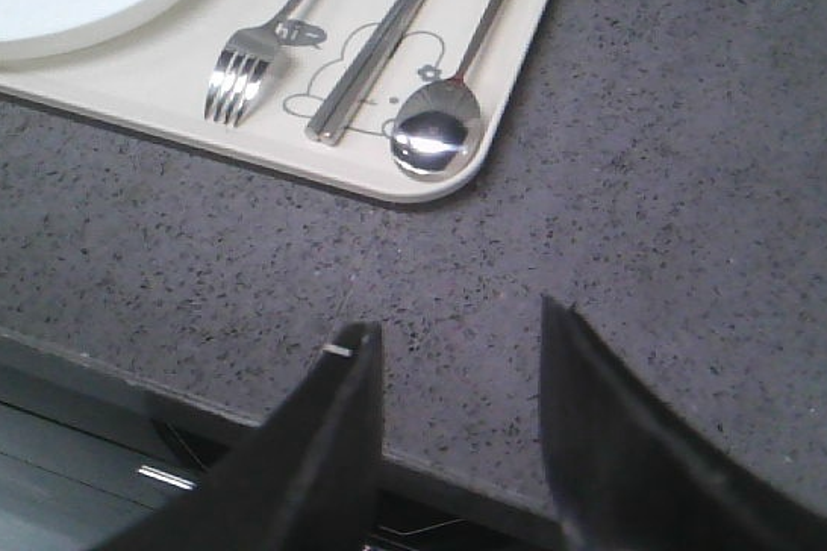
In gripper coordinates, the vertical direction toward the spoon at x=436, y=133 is down.
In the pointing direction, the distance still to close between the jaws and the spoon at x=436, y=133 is 20.1 centimeters.
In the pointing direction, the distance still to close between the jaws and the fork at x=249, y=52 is 23.3 centimeters.
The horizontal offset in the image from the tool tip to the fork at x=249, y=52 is 9.5 centimeters left.
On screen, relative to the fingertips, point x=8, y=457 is lower.
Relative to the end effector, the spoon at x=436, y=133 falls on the left.
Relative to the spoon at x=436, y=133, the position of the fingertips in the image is lower.
